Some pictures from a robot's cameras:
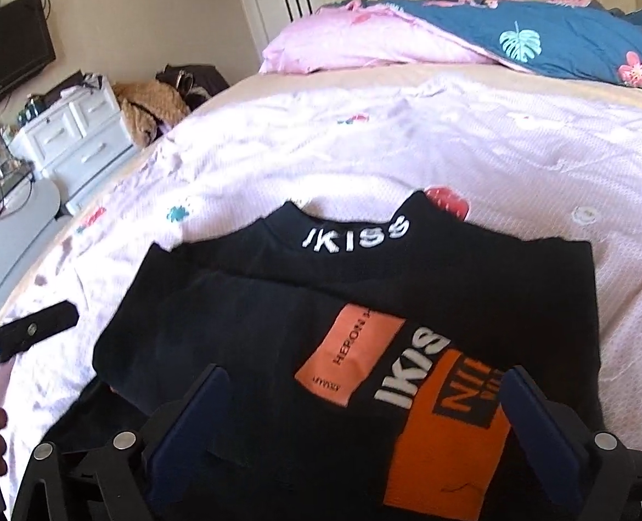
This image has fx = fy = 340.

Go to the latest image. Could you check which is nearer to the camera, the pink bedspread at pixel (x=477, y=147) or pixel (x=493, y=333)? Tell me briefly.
Pixel (x=493, y=333) is closest.

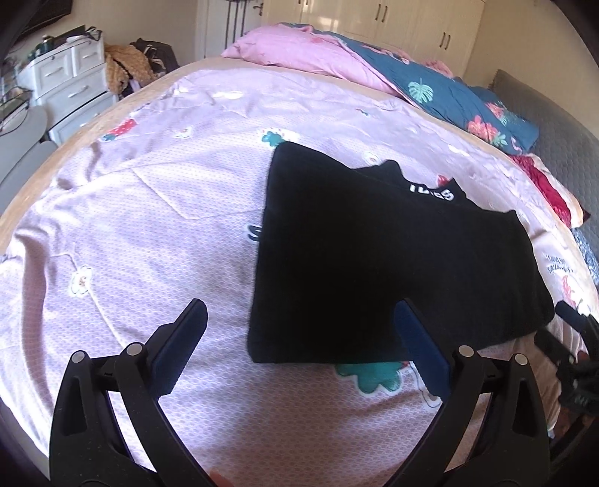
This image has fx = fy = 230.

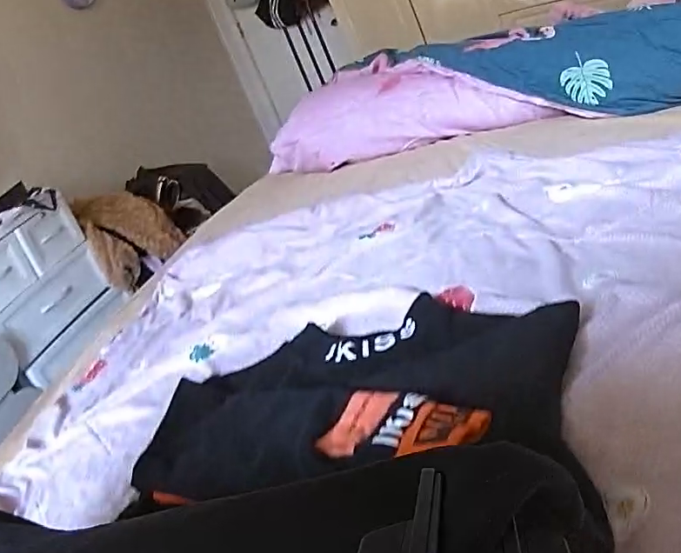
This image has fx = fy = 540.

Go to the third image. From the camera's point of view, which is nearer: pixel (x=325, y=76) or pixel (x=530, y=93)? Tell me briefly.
Looks like pixel (x=530, y=93).

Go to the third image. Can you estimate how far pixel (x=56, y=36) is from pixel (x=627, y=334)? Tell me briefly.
About 282.1 cm apart.

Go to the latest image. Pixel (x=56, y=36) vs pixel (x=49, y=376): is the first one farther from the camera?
Yes.

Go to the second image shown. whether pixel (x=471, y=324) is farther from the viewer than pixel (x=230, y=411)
Yes.

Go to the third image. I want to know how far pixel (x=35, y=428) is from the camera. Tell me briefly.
Maybe 69.3 cm.

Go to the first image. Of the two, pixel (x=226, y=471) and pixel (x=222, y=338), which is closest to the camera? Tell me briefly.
Pretty sure it's pixel (x=226, y=471).

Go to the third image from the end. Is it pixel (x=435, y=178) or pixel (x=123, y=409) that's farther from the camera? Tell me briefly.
It would be pixel (x=435, y=178).

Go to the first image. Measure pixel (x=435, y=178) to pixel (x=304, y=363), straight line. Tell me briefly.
It's about 23.7 cm.

